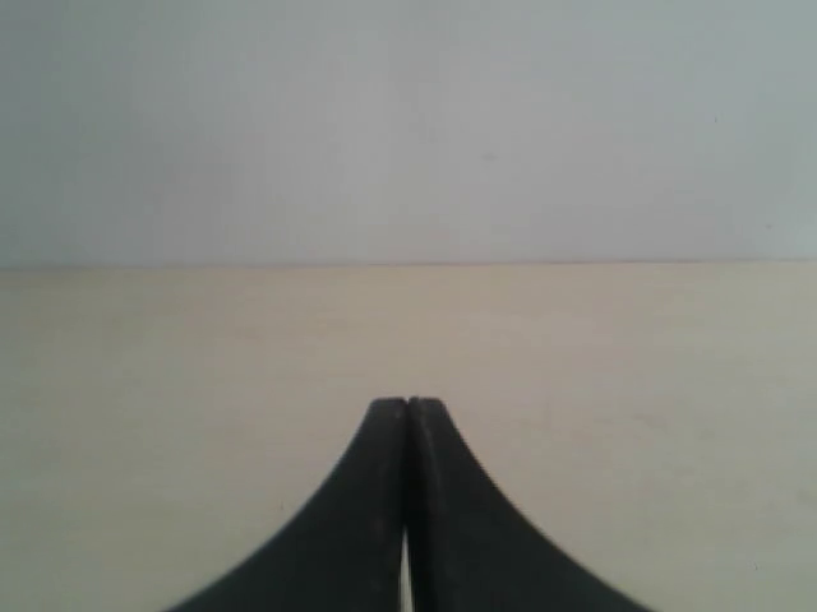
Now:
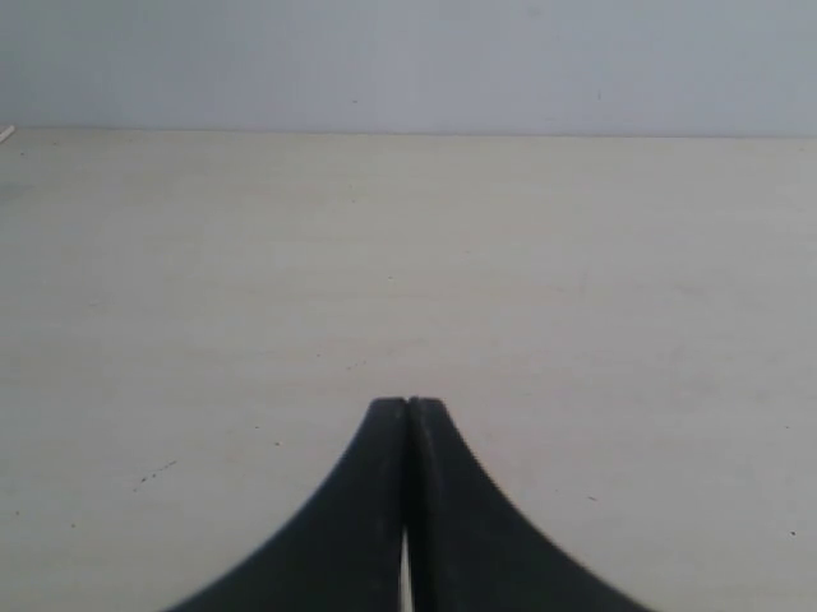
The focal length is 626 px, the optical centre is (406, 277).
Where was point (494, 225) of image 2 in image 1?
[457, 355]
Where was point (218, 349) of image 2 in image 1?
[175, 506]
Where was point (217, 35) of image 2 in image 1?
[187, 177]
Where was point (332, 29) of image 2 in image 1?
[298, 171]
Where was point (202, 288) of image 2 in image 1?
[161, 436]
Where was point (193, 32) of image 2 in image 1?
[164, 176]
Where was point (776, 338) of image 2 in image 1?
[736, 470]
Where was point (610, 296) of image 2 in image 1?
[573, 429]
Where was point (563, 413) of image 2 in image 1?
hidden
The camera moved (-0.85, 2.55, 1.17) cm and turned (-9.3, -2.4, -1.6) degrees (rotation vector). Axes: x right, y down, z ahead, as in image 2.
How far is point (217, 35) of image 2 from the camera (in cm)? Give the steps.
Match in image 1: (187, 177)
Lens distortion: small
With the camera's turn undone = (187, 177) rotated by (9.3, 2.4, 1.6) degrees = (212, 65)
Parallax in y = 65 - 35 = 30 px
Pixels from centre = 65 - 277 = -212 px
Depth = (focal length * move down - pixels from centre * move ahead) / parallax = (626 * 2.55 - (-212) * 1.17) / 30 = (1596.3 - (-248.04)) / 30 = 1844.34 / 30 = 61.5 cm
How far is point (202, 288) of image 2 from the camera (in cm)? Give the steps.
Match in image 1: (161, 436)
Lens distortion: small
With the camera's turn undone = (161, 436) rotated by (9.3, 2.4, 1.6) degrees = (194, 323)
Parallax in y = 323 - 288 = 35 px
Pixels from centre = 323 - 277 = 46 px
Depth = (focal length * move down - pixels from centre * move ahead) / parallax = (626 * 2.55 - 46 * 1.17) / 35 = (1596.3 - 53.82) / 35 = 1542.48 / 35 = 44.1 cm
